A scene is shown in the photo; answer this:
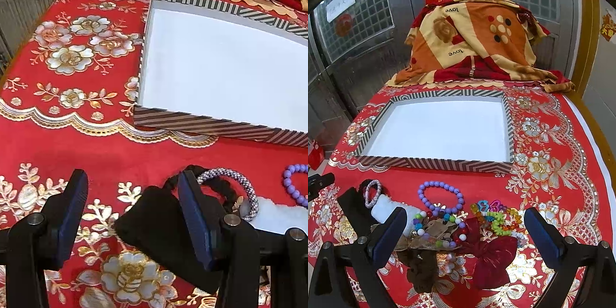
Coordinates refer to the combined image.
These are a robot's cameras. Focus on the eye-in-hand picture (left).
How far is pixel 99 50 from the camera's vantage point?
10.82 inches

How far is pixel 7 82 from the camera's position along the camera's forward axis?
0.739 feet

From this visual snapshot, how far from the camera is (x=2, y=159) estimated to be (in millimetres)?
204

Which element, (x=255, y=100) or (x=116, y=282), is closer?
(x=116, y=282)

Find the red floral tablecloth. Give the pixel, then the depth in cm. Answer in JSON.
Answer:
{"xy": [68, 54], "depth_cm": 26.8}

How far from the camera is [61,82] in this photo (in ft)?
0.821

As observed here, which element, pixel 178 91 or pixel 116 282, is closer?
pixel 116 282

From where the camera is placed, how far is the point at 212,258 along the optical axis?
0.072 meters

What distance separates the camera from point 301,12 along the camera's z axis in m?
0.399

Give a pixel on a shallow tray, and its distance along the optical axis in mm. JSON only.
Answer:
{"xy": [239, 129], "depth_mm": 219}

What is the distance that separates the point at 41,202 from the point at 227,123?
0.631 ft

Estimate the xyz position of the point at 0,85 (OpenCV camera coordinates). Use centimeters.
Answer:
(-18.9, -7.9, 22.7)

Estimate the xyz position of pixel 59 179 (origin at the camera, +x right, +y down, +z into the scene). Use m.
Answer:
(-0.090, 0.027, 0.208)

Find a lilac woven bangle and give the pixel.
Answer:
(232, 182)

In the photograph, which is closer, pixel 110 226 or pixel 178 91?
pixel 110 226

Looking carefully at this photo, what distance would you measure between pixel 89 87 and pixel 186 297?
0.245 m

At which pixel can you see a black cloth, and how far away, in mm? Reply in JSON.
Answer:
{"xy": [154, 229], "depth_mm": 174}

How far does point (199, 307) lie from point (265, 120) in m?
0.218

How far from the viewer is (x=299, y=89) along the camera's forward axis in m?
0.287

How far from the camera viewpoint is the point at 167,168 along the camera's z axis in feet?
0.736

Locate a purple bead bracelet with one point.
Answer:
(306, 188)

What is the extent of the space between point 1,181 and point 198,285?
21.0 centimetres
